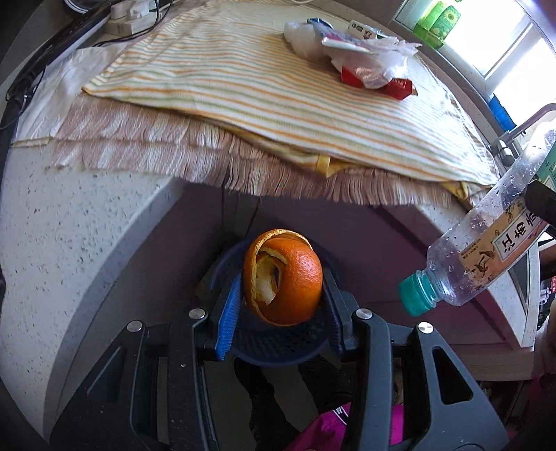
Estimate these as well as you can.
For this image, determine the depth of pixel column 215, row 281.
Answer: The camera is 0.332 m from pixel column 215, row 281.
Which is nearer to us in this shot, the dark blue perforated bin at column 278, row 347 or pixel column 138, row 180?
Answer: Pixel column 138, row 180 is the nearer one.
does the camera sit more than 0.1 m from the striped cloth at column 243, row 86
Answer yes or no.
Answer: yes
